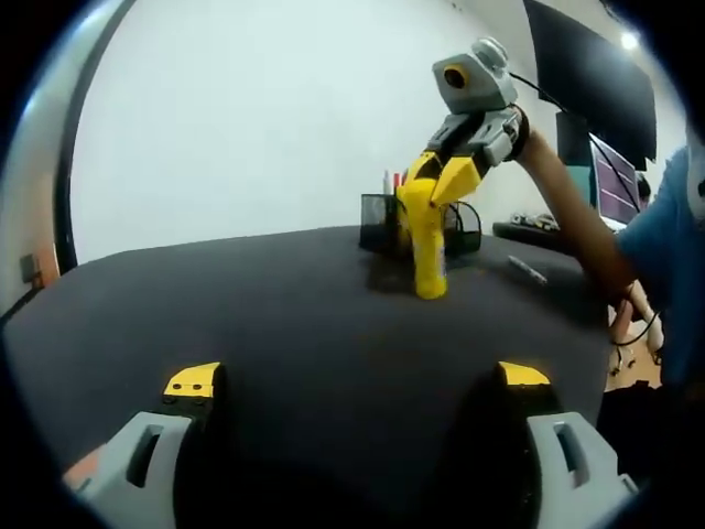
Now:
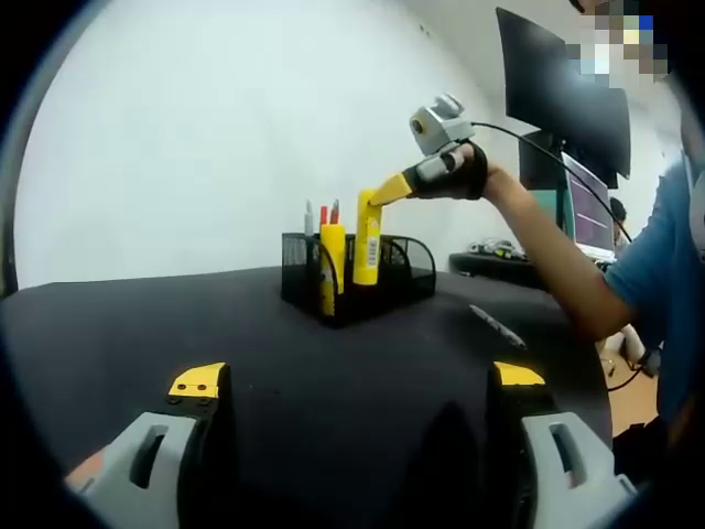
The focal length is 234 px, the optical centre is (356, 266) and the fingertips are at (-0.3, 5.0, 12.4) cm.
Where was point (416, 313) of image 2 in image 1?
[466, 270]
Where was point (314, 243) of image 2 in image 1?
[393, 201]
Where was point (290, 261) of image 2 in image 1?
[369, 219]
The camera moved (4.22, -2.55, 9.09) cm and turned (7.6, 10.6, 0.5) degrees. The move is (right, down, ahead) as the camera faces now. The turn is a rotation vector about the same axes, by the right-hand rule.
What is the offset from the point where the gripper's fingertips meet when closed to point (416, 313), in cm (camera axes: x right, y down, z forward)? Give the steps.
Match in image 1: (466, 270)
Lens distortion: too large to triangulate
Depth by eye: about 30.6 cm
Right of the camera: about 8.2 cm
Down from the camera: about 6.5 cm
From the fingertips = (right, down, depth) - fingertips = (8.2, 6.5, 30.6) - (-0.3, 5.0, 12.4) = (8.5, 1.5, 18.2) cm
If I closed now, would that point be between the fingertips? no
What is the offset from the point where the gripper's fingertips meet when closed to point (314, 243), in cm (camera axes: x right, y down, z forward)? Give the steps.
Match in image 1: (393, 201)
Lens distortion: too large to triangulate
Depth by eye: about 27.7 cm
Right of the camera = (x - centre x) * depth / focal length = (314 - 356) * 27.7 / 234 = -5.0 cm
Down from the camera = (y - centre y) * depth / focal length = (243 - 266) * 27.7 / 234 = -2.7 cm
From the fingertips = (right, down, depth) - fingertips = (-5.0, -2.7, 27.7) - (-0.3, 5.0, 12.4) = (-4.7, -7.7, 15.3) cm
If I closed now, would that point be between the fingertips? no
